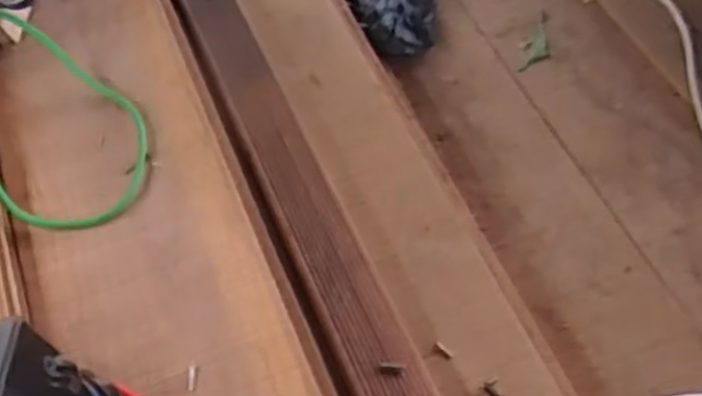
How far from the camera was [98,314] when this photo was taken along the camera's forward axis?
2.134 feet

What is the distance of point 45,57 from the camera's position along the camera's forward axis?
2.646ft

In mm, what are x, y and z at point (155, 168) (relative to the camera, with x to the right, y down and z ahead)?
(-179, -27, 732)

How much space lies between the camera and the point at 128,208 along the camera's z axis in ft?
2.325

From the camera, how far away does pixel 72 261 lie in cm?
67.9

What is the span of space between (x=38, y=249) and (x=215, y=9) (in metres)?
0.445

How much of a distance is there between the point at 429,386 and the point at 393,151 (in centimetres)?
30.9

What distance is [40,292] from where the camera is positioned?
0.665 metres

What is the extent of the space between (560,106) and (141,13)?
1.844 feet

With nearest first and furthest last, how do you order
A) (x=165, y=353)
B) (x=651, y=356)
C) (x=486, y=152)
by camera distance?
(x=165, y=353) → (x=651, y=356) → (x=486, y=152)

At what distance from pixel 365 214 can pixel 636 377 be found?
34.6 centimetres

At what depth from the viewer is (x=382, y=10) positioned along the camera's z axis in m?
1.112

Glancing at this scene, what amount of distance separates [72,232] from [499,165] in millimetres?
559

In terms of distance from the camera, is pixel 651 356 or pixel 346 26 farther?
pixel 346 26

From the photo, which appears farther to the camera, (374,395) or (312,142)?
(312,142)

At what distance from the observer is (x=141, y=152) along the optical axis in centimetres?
74.1

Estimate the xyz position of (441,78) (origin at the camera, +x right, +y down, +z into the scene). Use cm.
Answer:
(12.5, -16.6, 112.9)

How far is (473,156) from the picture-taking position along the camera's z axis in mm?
1053

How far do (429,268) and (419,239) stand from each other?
0.043 meters

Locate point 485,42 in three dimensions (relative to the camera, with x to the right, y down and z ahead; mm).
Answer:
(191, -220, 1153)

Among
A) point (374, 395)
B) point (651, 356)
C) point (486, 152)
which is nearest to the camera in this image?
point (374, 395)

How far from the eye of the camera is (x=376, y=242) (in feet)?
2.781

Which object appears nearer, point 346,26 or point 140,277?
point 140,277
